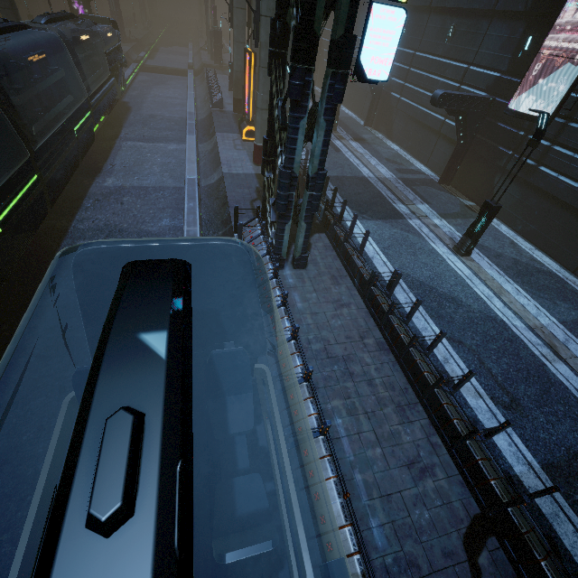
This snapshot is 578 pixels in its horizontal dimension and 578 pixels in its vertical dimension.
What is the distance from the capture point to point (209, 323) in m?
4.42

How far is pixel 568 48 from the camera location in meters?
12.7

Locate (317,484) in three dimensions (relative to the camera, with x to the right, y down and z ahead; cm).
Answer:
(54, 370, 547)

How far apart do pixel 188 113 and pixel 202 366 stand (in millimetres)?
26709

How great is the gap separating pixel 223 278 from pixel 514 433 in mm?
8319

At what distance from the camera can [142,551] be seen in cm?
118

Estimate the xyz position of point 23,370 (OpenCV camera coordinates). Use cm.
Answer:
(-729, 224, 792)

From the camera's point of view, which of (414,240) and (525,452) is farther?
(414,240)

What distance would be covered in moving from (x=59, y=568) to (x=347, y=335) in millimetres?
8215

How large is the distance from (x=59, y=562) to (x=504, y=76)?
2237cm

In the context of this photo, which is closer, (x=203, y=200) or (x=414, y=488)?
(x=414, y=488)

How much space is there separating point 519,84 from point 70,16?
82.5ft

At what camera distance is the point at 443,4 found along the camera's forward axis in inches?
729

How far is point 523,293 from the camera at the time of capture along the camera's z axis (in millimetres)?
11609

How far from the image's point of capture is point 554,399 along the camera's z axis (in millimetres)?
8172

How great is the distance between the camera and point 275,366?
24.2ft

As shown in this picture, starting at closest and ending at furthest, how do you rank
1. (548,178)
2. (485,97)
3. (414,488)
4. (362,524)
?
1. (362,524)
2. (414,488)
3. (548,178)
4. (485,97)

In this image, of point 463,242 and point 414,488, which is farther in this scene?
point 463,242

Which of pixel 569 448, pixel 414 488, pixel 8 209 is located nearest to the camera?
pixel 414 488

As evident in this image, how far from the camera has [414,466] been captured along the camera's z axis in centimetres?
644

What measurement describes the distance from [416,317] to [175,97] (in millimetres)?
33494

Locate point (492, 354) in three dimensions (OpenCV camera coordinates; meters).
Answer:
(6.40, 2.06, 9.08)

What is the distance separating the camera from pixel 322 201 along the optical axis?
1386 cm
